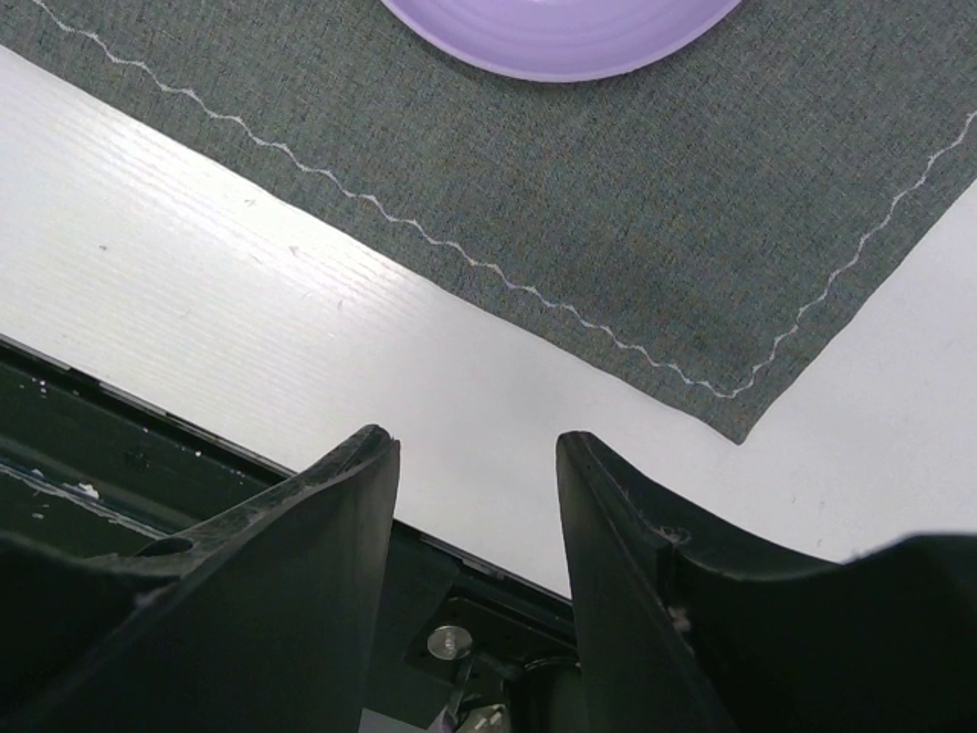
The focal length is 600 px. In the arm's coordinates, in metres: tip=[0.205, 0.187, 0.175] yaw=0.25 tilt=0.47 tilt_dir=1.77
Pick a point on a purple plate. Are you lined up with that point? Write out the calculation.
Purple plate: at (524, 38)
Where the gripper would land: (471, 272)
Offset right in the picture ≈ 0.022 m
Offset up in the picture ≈ 0.102 m
Picture right, in the arm's axes = (cos(yaw), sin(yaw)) = (cos(0.25), sin(0.25)) = (0.969, 0.247)
Picture up, in the arm's axes = (-sin(yaw), cos(yaw)) = (-0.247, 0.969)
Move = offset right · picture right + offset up · picture up = 0.022 · (0.969, 0.247) + 0.102 · (-0.247, 0.969) = (-0.004, 0.104) m
Goal = tip + move = (0.205, 0.187) + (-0.004, 0.104) = (0.201, 0.291) m
Length of the move = √((-0.004)² + 0.104²) = 0.104 m
Lined up (within 0.02 m)? 0.104 ≥ 0.02, so no
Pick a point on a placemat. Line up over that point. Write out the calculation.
Placemat: at (687, 217)
Where the gripper would land: (471, 272)
Offset right in the picture ≈ 0.106 m
Offset up in the picture ≈ 0.027 m
Picture right, in the arm's axes = (cos(yaw), sin(yaw)) = (cos(0.25), sin(0.25)) = (0.969, 0.247)
Picture up, in the arm's axes = (-sin(yaw), cos(yaw)) = (-0.247, 0.969)
Move = offset right · picture right + offset up · picture up = 0.106 · (0.969, 0.247) + 0.027 · (-0.247, 0.969) = (0.096, 0.052) m
Goal = tip + move = (0.205, 0.187) + (0.096, 0.052) = (0.301, 0.239) m
Length of the move = √(0.096² + 0.052²) = 0.109 m
Lined up before the move (within 0.02 m)? 0.109 ≥ 0.02, so no
